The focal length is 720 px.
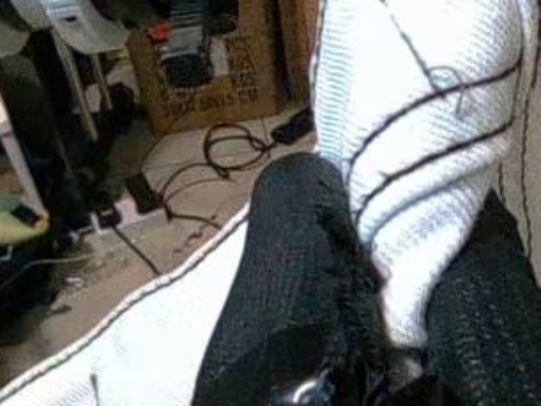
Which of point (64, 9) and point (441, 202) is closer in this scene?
point (441, 202)

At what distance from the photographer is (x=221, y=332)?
70 mm

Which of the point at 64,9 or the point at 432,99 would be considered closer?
the point at 432,99

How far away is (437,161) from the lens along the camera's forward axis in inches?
2.70

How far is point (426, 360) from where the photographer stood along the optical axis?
6.7 centimetres

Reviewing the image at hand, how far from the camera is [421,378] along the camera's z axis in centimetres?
6.5

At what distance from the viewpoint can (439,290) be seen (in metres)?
0.07

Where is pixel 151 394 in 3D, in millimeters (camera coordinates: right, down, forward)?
(-20, 32, 125)

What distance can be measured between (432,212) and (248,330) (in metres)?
0.02

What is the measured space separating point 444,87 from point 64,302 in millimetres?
1175

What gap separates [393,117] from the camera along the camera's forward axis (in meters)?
0.07

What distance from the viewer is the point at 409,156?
0.231 ft

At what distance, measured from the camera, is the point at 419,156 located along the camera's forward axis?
7.0 cm

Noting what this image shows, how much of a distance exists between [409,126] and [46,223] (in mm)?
1181

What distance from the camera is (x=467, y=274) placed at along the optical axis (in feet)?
0.22

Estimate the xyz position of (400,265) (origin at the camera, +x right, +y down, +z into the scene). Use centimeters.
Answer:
(1.3, 0.6, 6.9)

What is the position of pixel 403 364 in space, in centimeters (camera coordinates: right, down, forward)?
(1.3, 1.5, 6.8)
